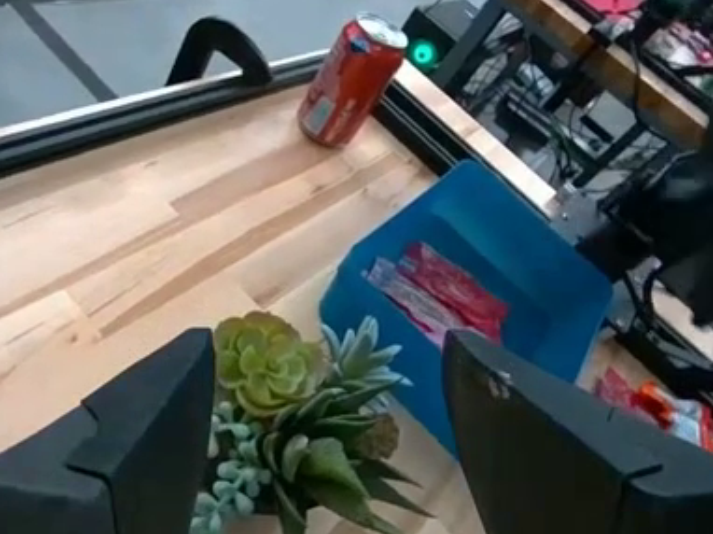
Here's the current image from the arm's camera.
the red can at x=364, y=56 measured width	61 mm
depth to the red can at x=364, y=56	552 mm
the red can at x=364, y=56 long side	132 mm
